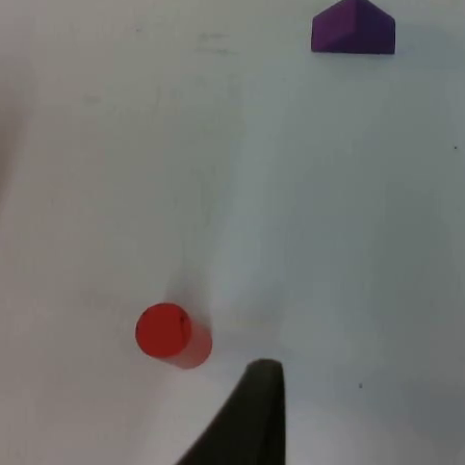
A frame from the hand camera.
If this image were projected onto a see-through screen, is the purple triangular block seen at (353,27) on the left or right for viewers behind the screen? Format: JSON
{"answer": "left"}
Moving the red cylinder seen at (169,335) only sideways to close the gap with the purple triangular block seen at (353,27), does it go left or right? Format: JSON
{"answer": "right"}
